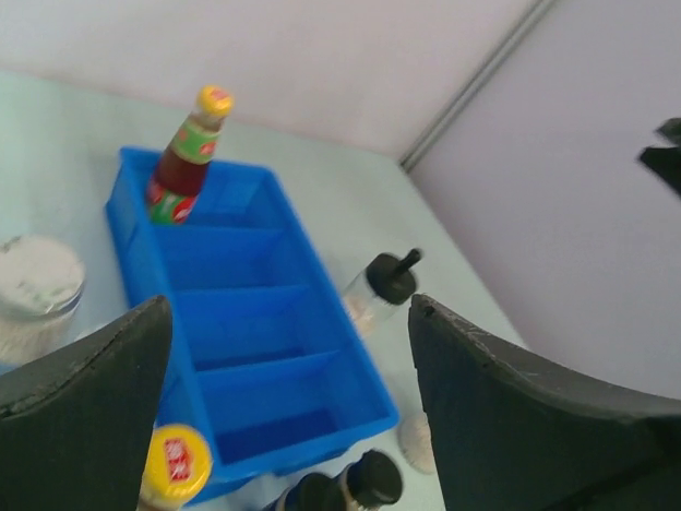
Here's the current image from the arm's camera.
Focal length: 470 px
Set the gripper width for the red sauce bottle: how wide is it?
4.2 cm
How far is the grey-lidded jar at (31, 275) from where the picture was taken?
27.4 cm
The black-lidded jar at (313, 489) and the yellow cap at (213, 100): which one is nearer to the camera?
the black-lidded jar
